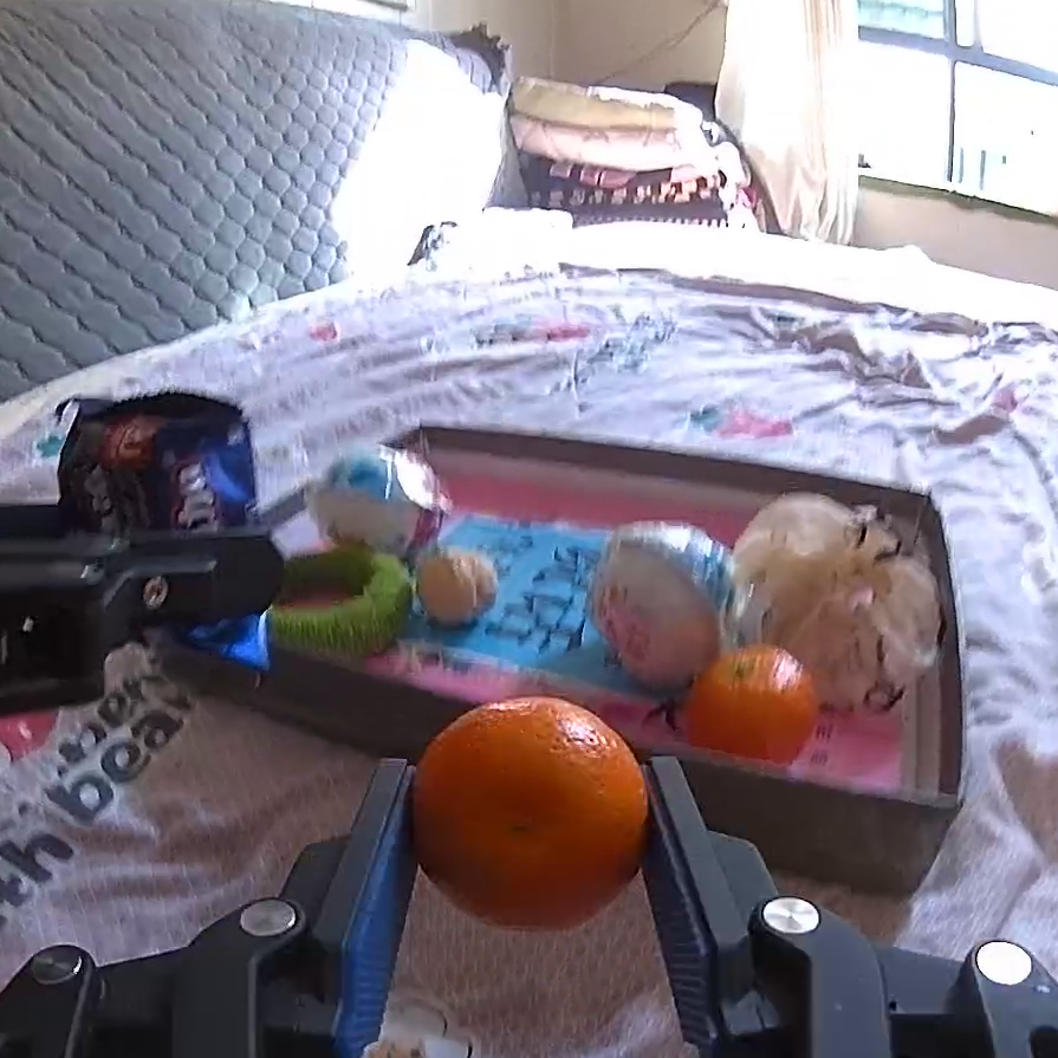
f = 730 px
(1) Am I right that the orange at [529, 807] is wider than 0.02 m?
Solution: yes
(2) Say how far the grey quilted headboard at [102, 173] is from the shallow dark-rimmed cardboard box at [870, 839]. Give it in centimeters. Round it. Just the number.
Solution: 102
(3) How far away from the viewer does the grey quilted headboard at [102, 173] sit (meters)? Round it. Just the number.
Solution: 0.70
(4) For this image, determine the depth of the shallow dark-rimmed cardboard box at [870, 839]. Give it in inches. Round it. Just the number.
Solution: 7
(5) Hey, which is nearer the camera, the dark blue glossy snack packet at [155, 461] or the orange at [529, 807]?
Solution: orange
